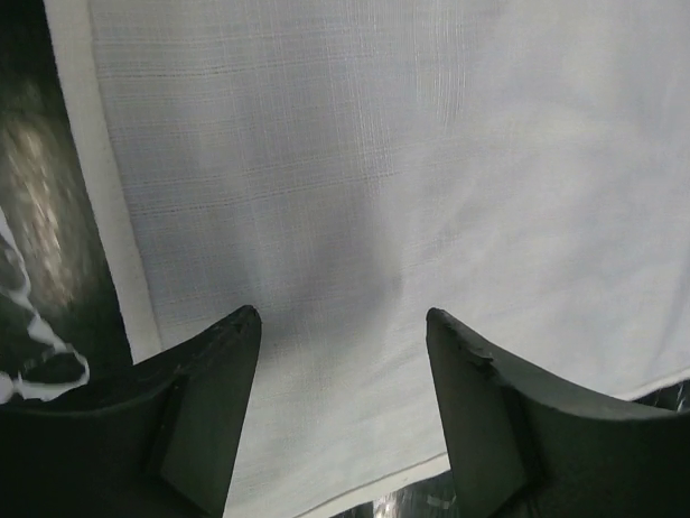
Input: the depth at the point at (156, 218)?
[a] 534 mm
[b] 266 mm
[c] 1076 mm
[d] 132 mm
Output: d
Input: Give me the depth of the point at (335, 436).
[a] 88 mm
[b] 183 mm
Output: b
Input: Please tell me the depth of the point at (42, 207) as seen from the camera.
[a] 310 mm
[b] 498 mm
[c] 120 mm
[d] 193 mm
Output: c
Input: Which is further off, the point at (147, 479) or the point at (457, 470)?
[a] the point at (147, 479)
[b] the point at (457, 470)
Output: b
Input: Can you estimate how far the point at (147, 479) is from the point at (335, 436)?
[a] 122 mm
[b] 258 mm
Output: a
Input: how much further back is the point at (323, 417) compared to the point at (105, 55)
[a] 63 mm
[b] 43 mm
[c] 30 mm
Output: a
